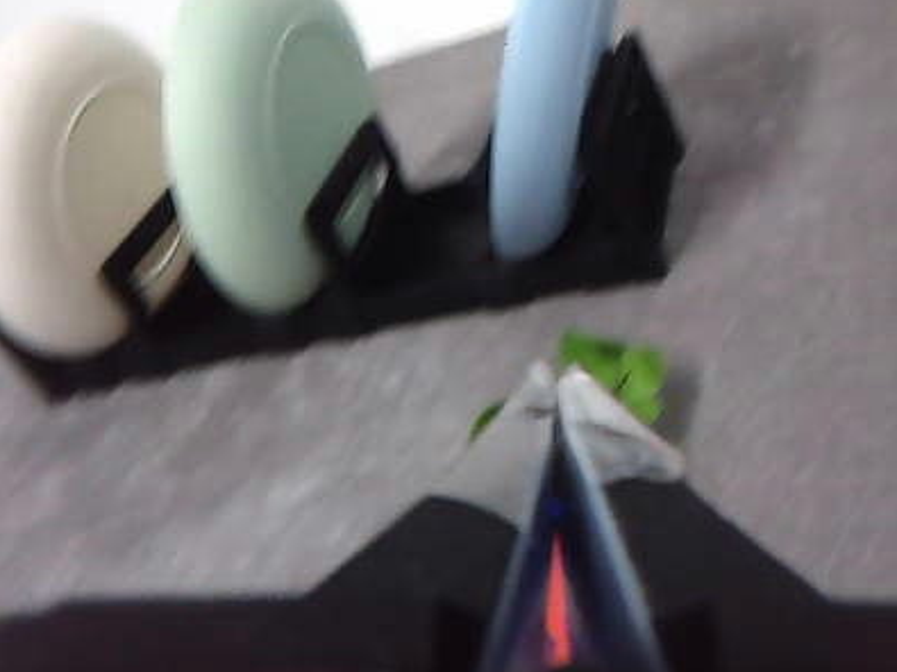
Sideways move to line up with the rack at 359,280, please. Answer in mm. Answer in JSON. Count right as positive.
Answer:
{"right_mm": -105}
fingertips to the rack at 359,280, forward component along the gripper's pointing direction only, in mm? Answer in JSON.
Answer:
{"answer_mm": 380}
